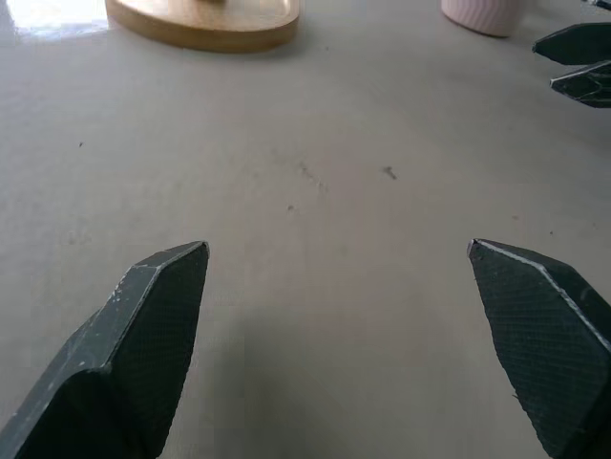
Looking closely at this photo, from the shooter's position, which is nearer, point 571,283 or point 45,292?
point 571,283

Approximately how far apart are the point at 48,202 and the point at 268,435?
0.348 feet

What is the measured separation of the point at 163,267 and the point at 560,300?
75mm

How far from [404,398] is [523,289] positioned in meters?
0.046

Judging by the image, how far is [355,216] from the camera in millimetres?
152

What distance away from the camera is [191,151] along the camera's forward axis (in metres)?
0.159

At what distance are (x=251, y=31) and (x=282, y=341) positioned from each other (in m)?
0.187

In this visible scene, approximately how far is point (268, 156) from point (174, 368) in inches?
4.35

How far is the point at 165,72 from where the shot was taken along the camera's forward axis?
0.196 m

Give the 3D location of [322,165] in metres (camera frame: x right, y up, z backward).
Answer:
(0.007, 0.030, -0.170)

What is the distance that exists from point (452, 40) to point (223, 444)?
1.129 ft

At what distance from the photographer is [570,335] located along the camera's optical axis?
0.064 m

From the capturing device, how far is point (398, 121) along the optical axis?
0.208m

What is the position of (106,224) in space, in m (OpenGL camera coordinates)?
(-0.067, 0.002, -0.126)

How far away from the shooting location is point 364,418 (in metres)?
0.099

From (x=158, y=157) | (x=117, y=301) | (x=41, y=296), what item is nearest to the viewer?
(x=117, y=301)

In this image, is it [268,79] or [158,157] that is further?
[268,79]

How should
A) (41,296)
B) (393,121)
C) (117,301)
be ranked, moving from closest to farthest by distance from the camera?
(117,301)
(41,296)
(393,121)

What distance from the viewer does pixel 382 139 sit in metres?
0.194

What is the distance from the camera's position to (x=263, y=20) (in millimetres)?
231

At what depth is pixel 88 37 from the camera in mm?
206

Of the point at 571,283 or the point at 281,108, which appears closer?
the point at 571,283

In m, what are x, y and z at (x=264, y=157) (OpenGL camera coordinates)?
(-0.018, 0.033, -0.166)
